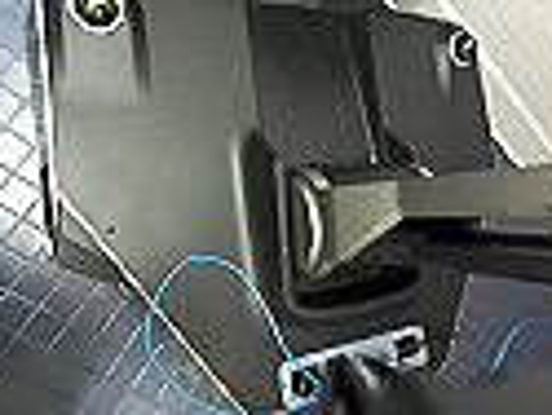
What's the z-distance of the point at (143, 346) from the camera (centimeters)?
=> Roughly 69.2 centimeters.
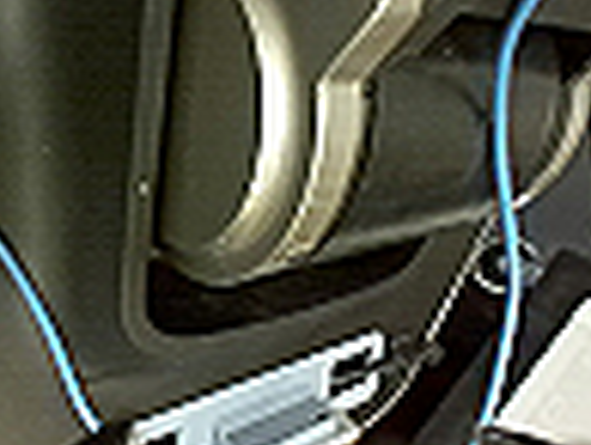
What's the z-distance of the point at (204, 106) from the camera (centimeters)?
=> Roughly 17.2 centimeters.
